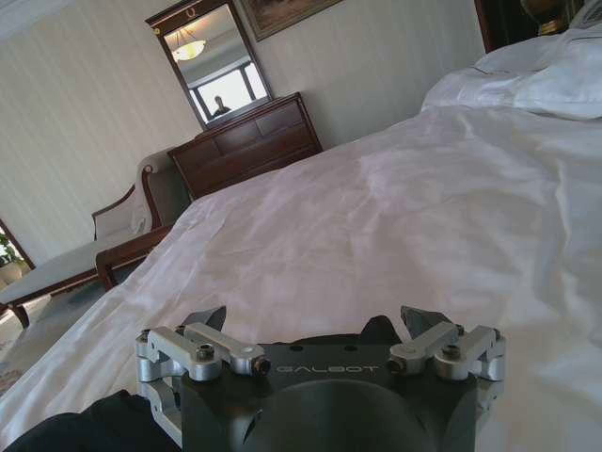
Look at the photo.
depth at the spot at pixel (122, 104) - 10.9 ft
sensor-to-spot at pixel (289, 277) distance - 1.8 ft
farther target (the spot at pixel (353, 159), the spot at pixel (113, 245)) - The spot at pixel (113, 245)
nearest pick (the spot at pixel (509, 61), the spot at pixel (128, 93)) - The spot at pixel (509, 61)
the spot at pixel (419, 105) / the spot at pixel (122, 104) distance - 8.7 ft
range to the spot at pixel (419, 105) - 10.6 ft
